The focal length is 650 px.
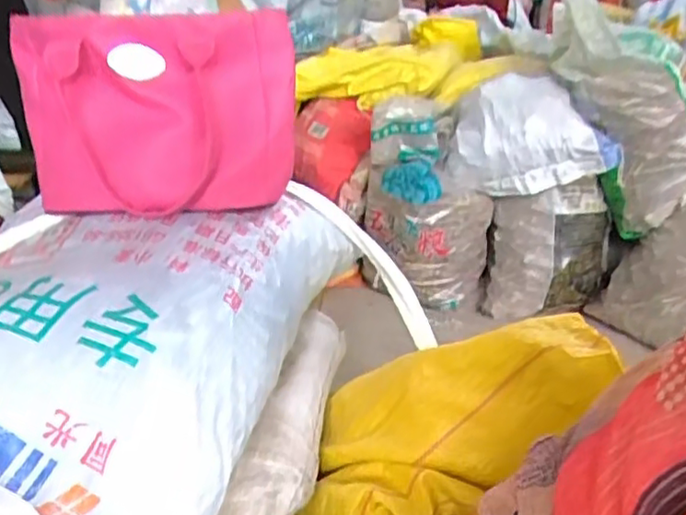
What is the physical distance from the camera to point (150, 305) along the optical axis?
0.502 m

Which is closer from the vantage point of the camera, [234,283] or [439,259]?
[234,283]

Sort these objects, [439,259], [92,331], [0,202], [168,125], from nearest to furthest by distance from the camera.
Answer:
[92,331], [168,125], [0,202], [439,259]

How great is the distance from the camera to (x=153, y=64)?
0.582m

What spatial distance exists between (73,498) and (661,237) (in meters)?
1.634

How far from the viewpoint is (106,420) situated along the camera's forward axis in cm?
43.4

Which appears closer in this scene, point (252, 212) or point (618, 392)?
point (618, 392)

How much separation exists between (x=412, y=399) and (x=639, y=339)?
130.8 cm

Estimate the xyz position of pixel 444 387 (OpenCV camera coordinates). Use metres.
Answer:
(0.088, 0.113, 0.565)

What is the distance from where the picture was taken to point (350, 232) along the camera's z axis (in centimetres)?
77.4

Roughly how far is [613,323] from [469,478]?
1331mm

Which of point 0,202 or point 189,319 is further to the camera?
point 0,202

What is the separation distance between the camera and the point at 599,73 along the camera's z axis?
1.829 metres

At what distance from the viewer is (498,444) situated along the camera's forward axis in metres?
0.541

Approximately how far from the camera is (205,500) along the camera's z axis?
44.2 centimetres

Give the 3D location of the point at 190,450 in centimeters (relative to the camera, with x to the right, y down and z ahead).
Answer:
(-10.8, 13.6, 45.1)

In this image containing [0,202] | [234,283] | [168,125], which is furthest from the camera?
[0,202]

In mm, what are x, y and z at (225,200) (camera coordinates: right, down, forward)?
(-119, -58, 654)

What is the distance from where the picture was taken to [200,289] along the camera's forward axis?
1.714 feet

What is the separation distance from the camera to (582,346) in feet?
1.695

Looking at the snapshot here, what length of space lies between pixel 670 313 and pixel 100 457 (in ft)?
5.087

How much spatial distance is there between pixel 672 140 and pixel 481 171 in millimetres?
536

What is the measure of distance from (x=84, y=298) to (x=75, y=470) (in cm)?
15.1
